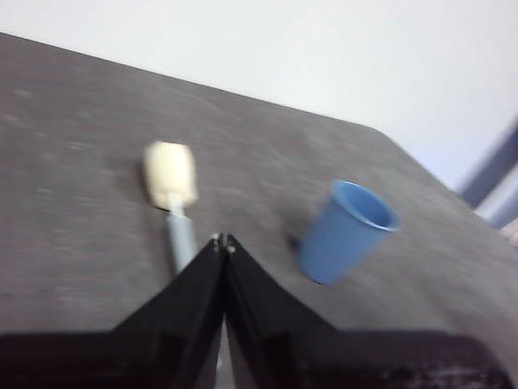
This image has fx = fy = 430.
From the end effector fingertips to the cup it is 361 mm.
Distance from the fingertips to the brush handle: 302 mm.
